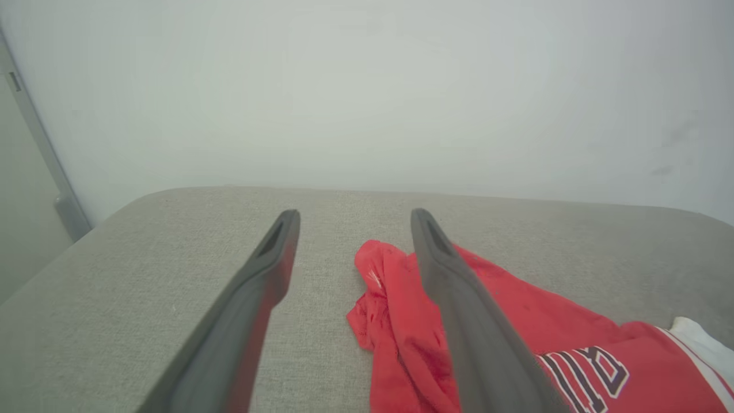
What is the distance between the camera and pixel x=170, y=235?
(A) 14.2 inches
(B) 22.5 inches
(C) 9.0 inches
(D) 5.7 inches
A
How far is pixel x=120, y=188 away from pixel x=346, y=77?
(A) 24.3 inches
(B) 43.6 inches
A
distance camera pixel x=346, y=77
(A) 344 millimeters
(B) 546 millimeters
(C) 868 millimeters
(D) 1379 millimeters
B
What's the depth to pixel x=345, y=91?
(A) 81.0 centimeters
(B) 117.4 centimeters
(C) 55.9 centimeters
C
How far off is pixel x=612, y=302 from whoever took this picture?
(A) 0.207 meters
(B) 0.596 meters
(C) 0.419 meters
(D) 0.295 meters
D
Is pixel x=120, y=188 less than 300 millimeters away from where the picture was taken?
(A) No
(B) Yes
A
